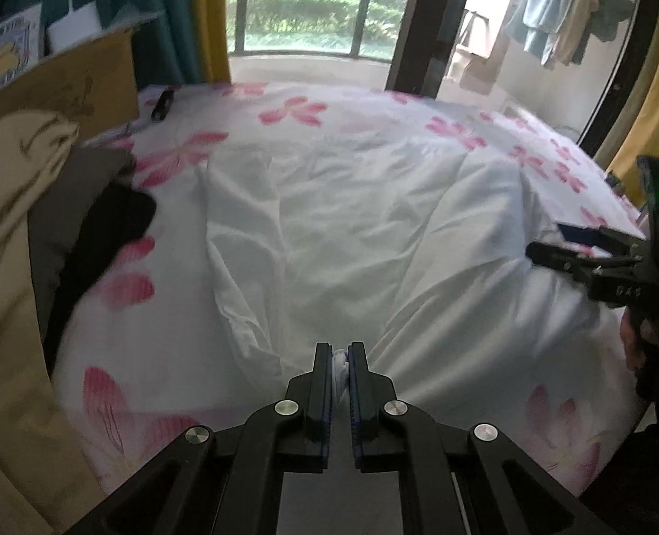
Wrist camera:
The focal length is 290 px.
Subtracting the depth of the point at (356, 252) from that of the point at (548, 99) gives 132.7 centimetres.
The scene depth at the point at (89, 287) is 14.4 centimetres.
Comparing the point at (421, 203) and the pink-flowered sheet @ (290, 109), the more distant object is the pink-flowered sheet @ (290, 109).
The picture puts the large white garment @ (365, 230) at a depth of 19.7 centimetres.
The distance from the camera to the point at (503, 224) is 17.0 centimetres.
